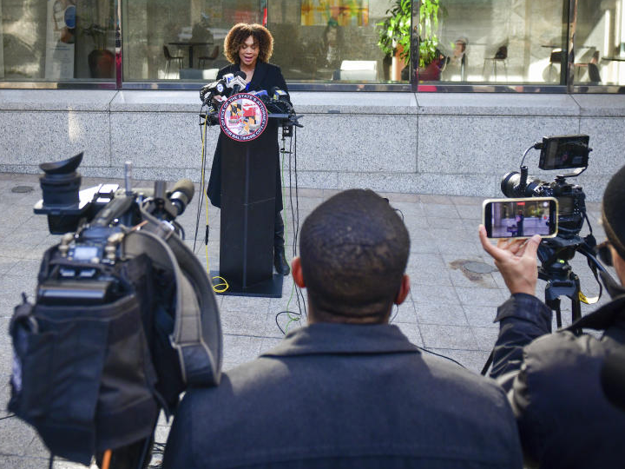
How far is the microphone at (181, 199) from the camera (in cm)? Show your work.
Opposite edges: (194, 185), (176, 215)
Physical span across the line of sight ≈ 9.9 cm
Apparent span = √((194 - 176)² + (215 - 185)²) = 35 px
Focal length ≈ 840 px
Depth = focal length × physical span / apparent span = 840 × 9.9 / 35 = 237.6 cm
